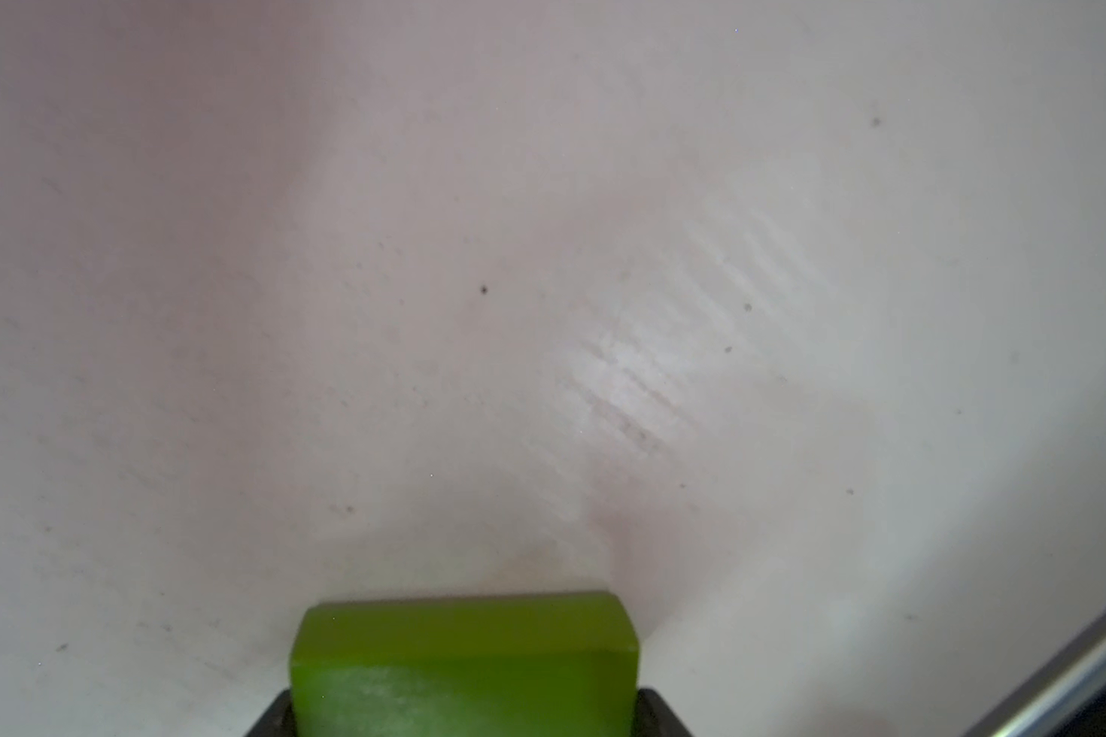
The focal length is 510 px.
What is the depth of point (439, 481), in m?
0.09
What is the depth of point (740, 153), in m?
0.08
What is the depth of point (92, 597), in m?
0.10
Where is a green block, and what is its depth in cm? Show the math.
Location: (439, 691)
Opposite edges: (292, 700), (636, 683)
Apparent span = √((636 − 292)² + (700 − 683)²) = 344 px
True span ≈ 6.0 cm
Distance = focal length × true span ÷ apparent span = 510 × 6.0 ÷ 344 = 8.9 cm
